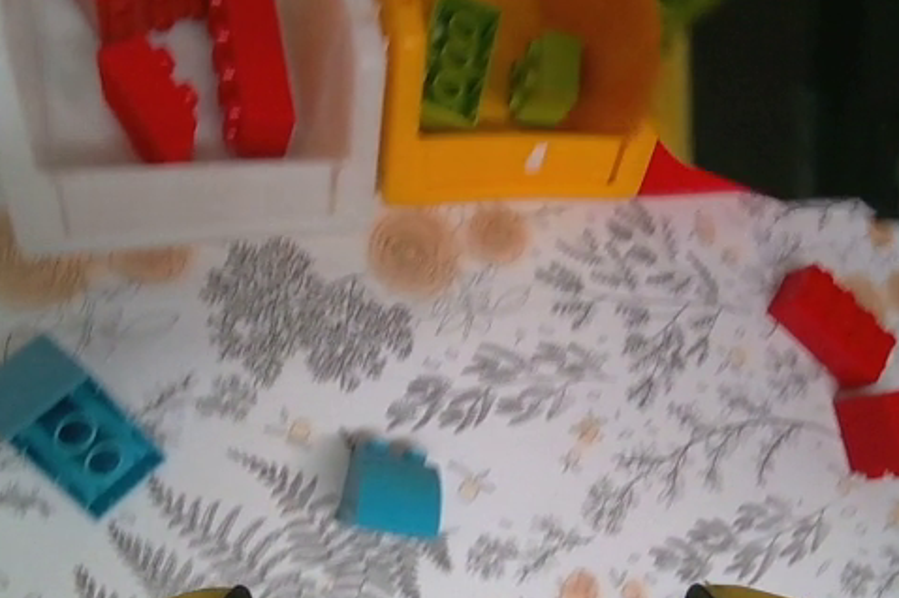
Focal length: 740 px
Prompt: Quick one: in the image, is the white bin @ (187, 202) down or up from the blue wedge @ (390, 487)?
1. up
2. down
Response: 1. up

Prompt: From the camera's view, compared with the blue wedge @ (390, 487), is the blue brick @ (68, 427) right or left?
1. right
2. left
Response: 2. left

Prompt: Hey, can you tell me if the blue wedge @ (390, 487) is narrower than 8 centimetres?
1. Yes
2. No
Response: 1. Yes

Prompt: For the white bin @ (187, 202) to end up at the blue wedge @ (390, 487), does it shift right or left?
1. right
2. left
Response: 1. right

